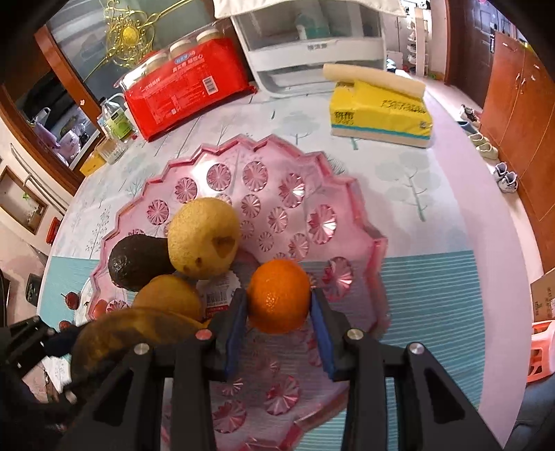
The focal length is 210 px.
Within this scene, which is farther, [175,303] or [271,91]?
[271,91]

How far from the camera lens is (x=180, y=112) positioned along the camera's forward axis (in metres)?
0.380

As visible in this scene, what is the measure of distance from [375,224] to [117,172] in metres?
0.595

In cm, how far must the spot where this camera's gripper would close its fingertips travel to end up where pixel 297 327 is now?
2.4

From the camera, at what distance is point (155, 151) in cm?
39.2

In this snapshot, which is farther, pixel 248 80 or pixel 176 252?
pixel 248 80

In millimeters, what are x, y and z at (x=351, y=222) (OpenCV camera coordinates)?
(47, -10, 131)

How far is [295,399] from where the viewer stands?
0.097 m

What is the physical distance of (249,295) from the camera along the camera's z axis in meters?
0.113

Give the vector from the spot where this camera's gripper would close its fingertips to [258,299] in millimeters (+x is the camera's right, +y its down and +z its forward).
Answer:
(-12, -4, -21)

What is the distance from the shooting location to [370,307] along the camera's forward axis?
100mm

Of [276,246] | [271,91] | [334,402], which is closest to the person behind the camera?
[334,402]

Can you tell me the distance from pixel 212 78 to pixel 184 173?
1.000ft

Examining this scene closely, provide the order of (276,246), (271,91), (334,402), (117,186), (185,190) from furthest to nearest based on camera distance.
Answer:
1. (117,186)
2. (271,91)
3. (185,190)
4. (276,246)
5. (334,402)

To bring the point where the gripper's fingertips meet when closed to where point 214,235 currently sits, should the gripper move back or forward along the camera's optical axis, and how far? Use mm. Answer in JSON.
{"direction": "forward", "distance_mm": 30}

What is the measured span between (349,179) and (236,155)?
4.62 inches

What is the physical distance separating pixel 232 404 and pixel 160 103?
0.543m

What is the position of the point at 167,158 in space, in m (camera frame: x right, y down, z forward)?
(-0.218, -0.158, 0.355)

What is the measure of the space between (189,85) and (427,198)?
0.485 m

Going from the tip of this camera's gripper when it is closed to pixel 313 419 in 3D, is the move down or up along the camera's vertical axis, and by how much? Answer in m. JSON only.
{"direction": "down", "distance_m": 0.055}

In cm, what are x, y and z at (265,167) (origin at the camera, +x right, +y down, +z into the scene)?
(-1.1, -6.6, 18.8)

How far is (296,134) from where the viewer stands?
280 millimetres

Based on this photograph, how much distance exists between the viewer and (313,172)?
0.156 meters

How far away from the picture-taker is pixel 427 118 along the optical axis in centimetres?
17.6

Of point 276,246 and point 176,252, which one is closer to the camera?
point 176,252

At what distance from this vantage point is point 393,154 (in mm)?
220
